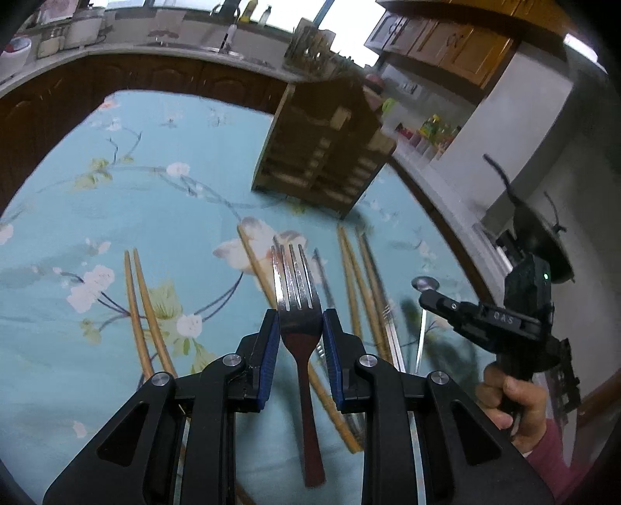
**What is the distance between the camera and pixel (288,396)?**
6.1 inches

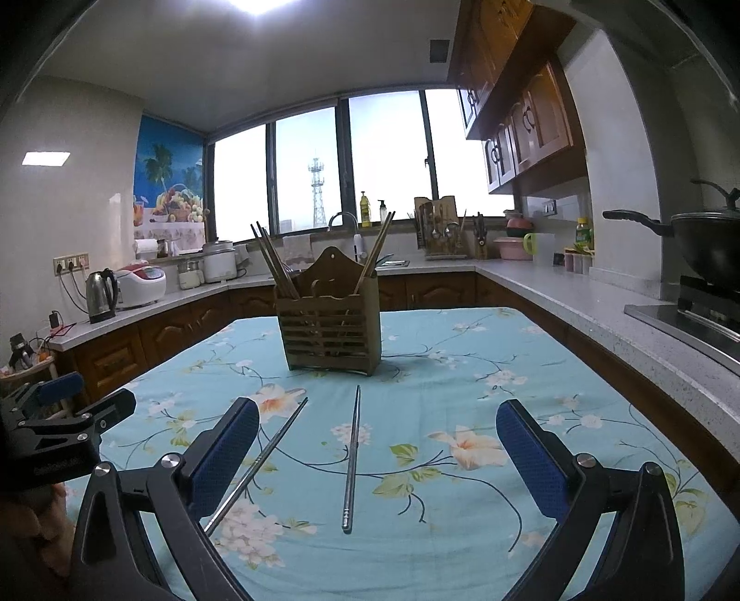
**What is the distance between the camera and pixel (446,119)?**
70.9 inches

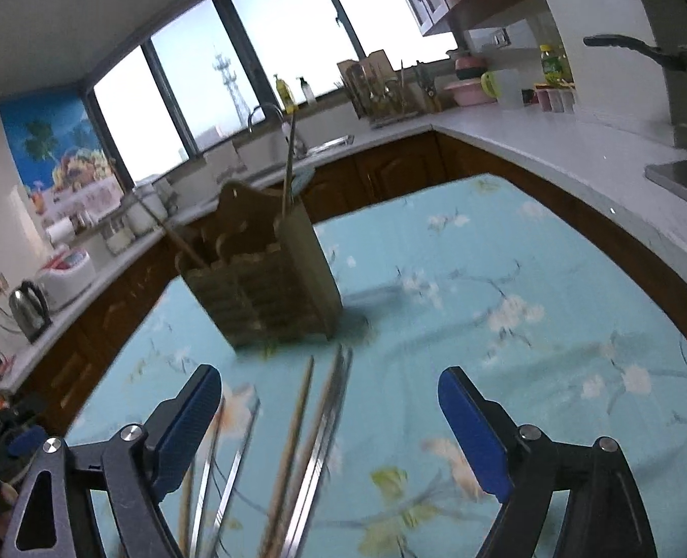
**What is the distance between the camera and pixel (304,272)?**
11.8 inches

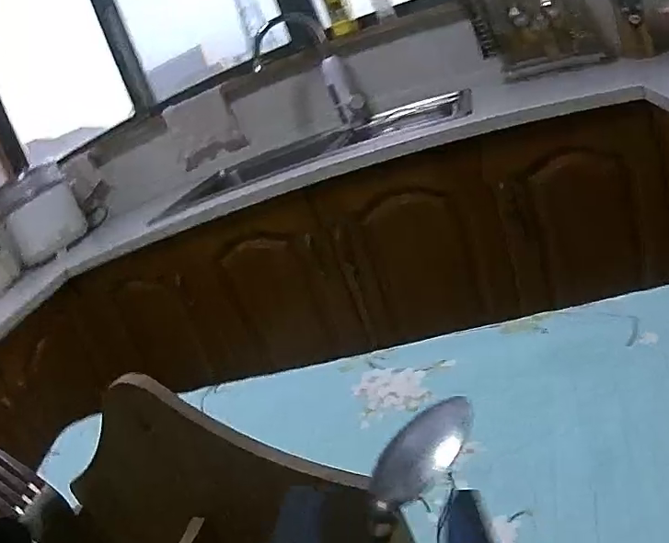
**What is the distance between the camera and pixel (448,240)?**
45.7 inches

